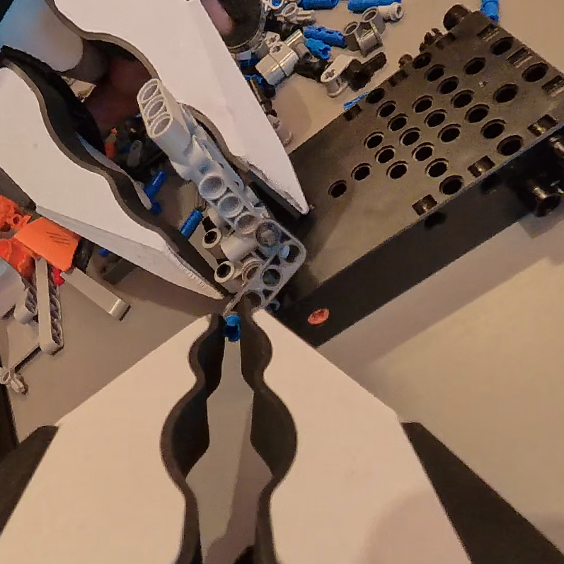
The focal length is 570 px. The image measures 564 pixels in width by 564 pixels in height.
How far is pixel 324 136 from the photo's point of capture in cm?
19.5

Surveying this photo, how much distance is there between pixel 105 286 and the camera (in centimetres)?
25.8

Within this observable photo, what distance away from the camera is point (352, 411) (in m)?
0.097

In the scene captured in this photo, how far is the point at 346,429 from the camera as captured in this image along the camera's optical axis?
0.092 m

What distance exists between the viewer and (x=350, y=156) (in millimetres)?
184

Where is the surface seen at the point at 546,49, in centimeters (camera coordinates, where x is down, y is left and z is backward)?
(-6.9, -8.0, -20.1)

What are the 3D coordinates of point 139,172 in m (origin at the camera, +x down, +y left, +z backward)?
(-0.048, 0.069, -0.273)

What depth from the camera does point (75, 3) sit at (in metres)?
0.170

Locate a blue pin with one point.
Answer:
(232, 328)

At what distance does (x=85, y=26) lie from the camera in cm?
17.0

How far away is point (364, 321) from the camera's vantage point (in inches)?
7.08
